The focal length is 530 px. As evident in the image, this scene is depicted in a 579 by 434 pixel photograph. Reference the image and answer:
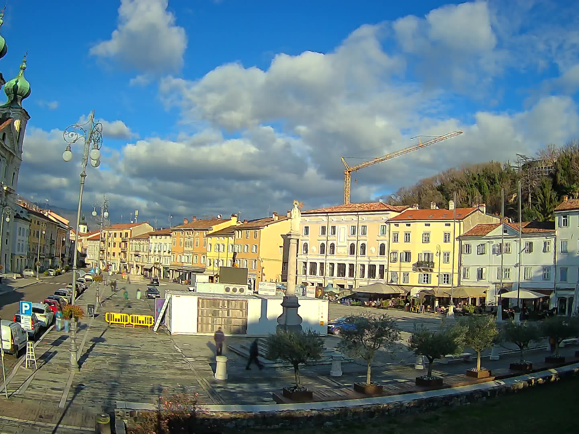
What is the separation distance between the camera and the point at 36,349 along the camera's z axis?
23.8m

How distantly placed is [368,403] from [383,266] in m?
49.2

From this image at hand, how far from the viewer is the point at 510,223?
194ft

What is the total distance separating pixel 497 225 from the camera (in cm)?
5580

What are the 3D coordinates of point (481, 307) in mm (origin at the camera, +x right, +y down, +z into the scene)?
(18710, 8841, 50932)

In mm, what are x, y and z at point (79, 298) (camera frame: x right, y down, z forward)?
(-19032, 7430, 49966)

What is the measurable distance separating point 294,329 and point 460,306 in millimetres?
33116

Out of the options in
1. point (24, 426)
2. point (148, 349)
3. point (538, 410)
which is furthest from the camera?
point (148, 349)

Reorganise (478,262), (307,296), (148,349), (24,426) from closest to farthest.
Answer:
(24,426), (148,349), (307,296), (478,262)

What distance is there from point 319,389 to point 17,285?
5272cm

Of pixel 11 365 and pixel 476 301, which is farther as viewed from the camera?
pixel 476 301

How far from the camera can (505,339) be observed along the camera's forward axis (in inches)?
860

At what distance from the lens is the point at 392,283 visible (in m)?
62.0

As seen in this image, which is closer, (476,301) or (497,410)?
(497,410)

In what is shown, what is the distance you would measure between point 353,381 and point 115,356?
10379 mm

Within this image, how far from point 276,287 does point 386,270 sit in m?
21.0

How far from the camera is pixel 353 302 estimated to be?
57.2 m

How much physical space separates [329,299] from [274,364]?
40426 mm

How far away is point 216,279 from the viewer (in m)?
62.6

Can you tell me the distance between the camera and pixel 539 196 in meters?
64.6

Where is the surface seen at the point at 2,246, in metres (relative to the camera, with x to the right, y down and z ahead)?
(-39.70, 4.16, 77.18)

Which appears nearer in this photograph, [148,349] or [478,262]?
[148,349]

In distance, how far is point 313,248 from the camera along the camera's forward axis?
7069 centimetres
